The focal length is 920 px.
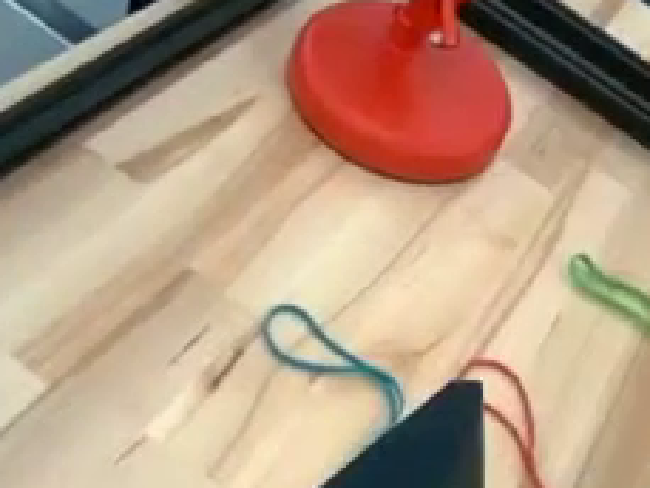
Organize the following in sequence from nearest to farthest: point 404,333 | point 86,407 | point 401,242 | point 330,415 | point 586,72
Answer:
point 86,407
point 330,415
point 404,333
point 401,242
point 586,72

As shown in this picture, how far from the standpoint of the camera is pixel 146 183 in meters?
0.517

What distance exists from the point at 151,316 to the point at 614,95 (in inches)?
15.52

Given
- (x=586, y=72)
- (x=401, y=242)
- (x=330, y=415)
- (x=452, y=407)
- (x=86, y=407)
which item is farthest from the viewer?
(x=586, y=72)

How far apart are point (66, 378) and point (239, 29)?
27.6cm

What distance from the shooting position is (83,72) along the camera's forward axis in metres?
0.539

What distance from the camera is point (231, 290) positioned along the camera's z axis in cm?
48.8

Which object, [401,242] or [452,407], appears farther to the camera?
[401,242]

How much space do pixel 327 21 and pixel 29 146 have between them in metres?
0.207

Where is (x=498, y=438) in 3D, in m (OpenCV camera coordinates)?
(0.090, 0.101, 0.471)

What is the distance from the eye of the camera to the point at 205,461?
1.397 ft

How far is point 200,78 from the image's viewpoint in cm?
57.9

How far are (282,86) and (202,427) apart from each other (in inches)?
9.64

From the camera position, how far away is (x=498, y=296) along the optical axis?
0.533 m

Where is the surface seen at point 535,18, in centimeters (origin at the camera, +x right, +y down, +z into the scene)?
(16.6, -17.8, 71.1)

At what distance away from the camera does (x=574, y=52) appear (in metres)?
0.705

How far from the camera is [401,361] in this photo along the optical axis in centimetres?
48.6

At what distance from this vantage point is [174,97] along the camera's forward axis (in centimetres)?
56.2

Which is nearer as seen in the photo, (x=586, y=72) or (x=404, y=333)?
(x=404, y=333)

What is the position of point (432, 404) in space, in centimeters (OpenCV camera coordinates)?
(1.2, 1.7, 9.7)

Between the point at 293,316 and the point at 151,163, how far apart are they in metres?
0.117

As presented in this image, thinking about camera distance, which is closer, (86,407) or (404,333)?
(86,407)

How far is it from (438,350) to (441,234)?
0.085 meters
